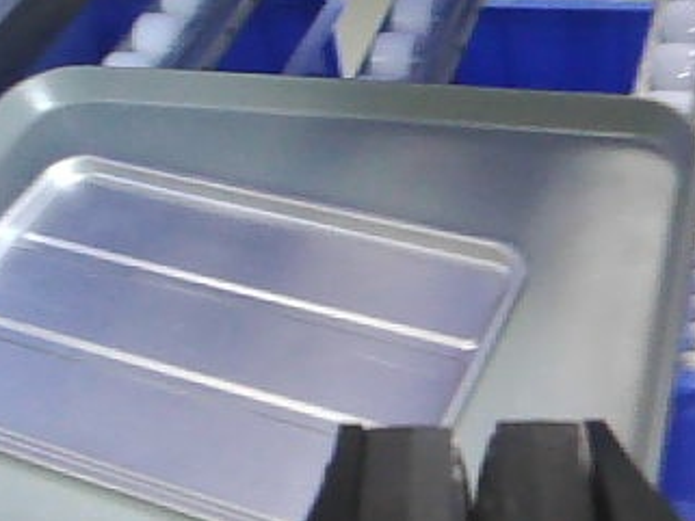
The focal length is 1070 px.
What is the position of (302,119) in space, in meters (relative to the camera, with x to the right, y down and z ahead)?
(-0.022, -0.069, 0.519)

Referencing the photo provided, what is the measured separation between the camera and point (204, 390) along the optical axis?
1.360ft

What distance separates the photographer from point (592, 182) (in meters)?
0.447

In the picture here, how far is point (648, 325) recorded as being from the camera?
393mm

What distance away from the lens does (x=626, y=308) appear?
40.0cm

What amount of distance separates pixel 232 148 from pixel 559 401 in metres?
0.215

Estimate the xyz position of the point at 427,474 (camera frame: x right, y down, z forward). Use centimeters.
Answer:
(0.8, 2.0, 10.2)

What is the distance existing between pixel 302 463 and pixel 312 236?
0.115 metres

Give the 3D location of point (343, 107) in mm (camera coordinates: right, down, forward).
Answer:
(-2, -75, 513)

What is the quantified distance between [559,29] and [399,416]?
3.001 ft

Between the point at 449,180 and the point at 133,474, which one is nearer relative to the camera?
the point at 133,474

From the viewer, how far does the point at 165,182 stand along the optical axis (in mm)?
506

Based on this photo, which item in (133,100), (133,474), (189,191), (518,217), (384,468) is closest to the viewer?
(384,468)

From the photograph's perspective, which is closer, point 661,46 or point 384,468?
point 384,468

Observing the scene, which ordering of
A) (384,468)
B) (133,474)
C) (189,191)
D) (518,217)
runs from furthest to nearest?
(189,191) → (518,217) → (133,474) → (384,468)

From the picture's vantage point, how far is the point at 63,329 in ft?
1.491

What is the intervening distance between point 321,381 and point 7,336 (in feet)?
0.462

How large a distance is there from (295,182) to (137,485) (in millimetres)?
158

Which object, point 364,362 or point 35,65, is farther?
point 35,65

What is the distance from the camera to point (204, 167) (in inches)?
20.03

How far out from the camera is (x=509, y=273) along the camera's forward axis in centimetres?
42.2

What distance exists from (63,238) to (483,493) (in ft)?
1.372

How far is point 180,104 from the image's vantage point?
54.8 centimetres
